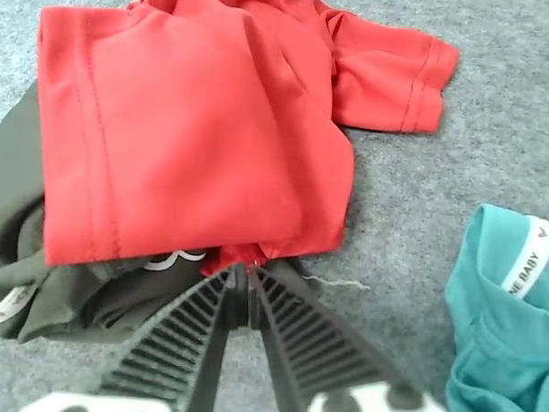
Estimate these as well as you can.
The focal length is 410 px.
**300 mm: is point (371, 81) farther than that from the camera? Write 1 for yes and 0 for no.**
0

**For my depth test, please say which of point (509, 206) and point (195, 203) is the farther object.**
Point (509, 206)

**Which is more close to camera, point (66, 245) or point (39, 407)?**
Point (39, 407)

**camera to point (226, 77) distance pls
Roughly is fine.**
Roughly 149 mm

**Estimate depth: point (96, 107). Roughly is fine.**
Roughly 131 mm

